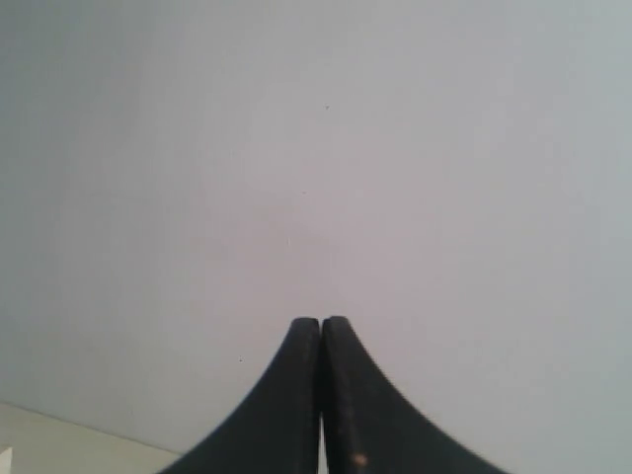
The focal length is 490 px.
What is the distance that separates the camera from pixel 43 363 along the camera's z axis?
0.769 metres

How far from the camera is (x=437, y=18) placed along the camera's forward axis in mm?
588

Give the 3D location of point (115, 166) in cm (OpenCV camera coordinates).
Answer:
(-28.6, -7.5, 70.3)

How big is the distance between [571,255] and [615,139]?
0.141 meters

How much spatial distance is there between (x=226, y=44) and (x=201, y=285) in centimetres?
33.2

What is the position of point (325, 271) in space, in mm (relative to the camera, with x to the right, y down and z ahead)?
(15, 71, 653)

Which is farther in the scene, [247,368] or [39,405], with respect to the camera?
[39,405]

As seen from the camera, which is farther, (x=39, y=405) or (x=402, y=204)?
(x=39, y=405)

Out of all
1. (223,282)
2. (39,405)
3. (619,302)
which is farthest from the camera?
(39,405)

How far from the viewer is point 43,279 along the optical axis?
0.752 metres

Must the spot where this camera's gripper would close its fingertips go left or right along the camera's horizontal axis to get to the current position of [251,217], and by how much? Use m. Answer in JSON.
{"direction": "left", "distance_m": 0.088}

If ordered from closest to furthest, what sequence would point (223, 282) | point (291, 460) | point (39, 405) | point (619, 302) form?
1. point (291, 460)
2. point (619, 302)
3. point (223, 282)
4. point (39, 405)

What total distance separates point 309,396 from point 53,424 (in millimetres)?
835

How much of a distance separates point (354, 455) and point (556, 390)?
0.643 m

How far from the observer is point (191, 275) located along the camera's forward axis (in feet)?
2.286

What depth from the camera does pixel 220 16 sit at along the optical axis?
64.5 centimetres

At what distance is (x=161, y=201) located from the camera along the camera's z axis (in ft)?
2.278

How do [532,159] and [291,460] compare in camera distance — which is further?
[532,159]

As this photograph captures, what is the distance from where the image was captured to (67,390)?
76.5 cm

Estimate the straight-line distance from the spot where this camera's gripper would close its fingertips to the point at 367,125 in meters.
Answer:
0.527

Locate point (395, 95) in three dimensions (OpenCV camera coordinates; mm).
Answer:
(101, -154, 609)

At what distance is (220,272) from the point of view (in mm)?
686

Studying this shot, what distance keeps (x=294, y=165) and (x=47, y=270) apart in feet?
1.380

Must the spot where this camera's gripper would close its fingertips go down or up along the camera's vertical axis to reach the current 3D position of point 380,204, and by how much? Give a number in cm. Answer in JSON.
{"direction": "up", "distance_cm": 5.1}

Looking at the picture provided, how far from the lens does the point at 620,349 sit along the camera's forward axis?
585 millimetres

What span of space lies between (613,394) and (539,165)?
0.291 meters

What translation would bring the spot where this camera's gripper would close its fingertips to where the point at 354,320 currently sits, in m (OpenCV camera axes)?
(0.051, 0.103, 0.532)
